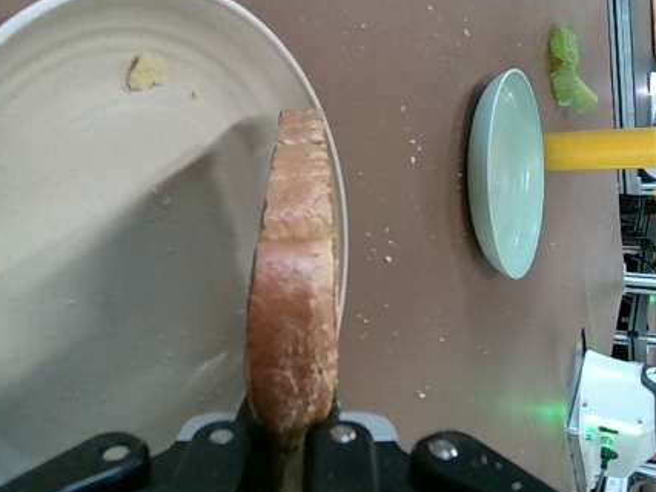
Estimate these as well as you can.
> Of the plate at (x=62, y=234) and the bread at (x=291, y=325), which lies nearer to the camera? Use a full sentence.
Checking the plate at (x=62, y=234) against the bread at (x=291, y=325), the one with less depth is the bread.
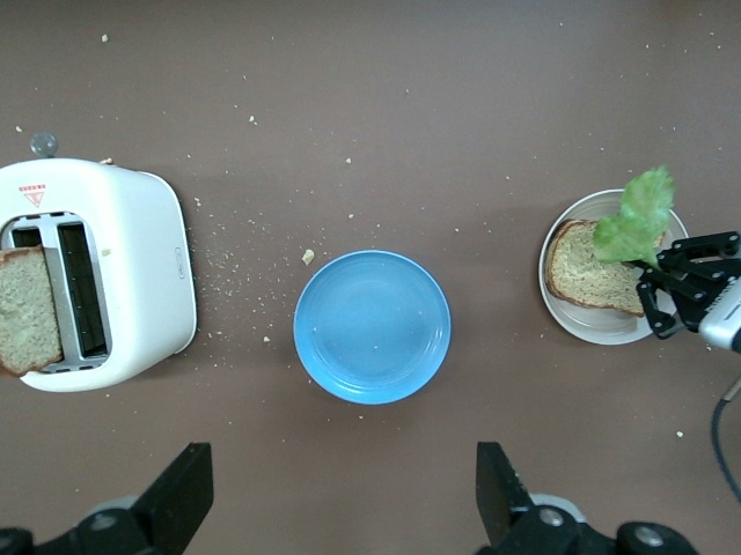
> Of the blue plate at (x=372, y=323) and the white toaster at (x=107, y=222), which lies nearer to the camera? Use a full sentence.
Checking the blue plate at (x=372, y=323) against the white toaster at (x=107, y=222), the one with less depth is the white toaster.
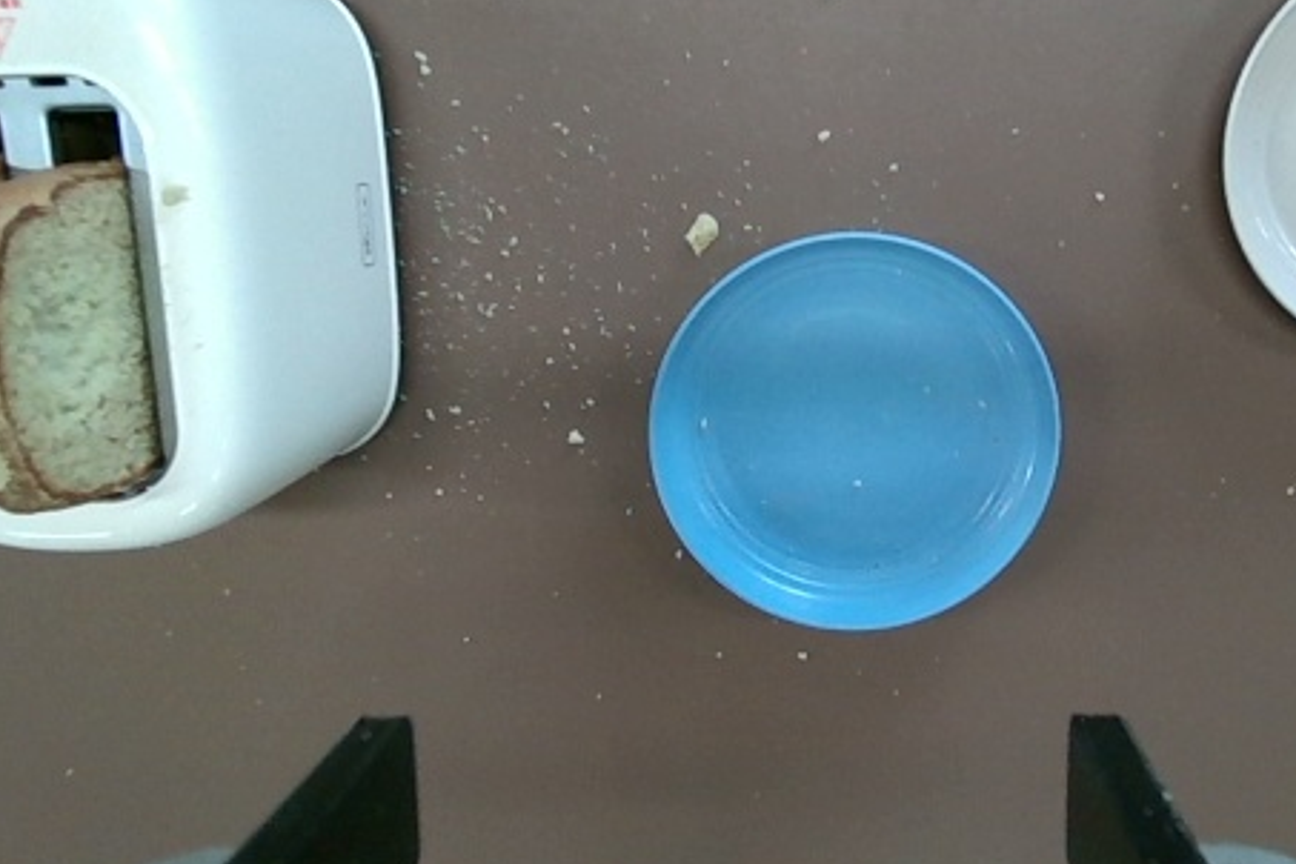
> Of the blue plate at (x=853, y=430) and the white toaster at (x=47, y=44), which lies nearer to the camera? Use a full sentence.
Checking the blue plate at (x=853, y=430) against the white toaster at (x=47, y=44), the one with less depth is the white toaster.
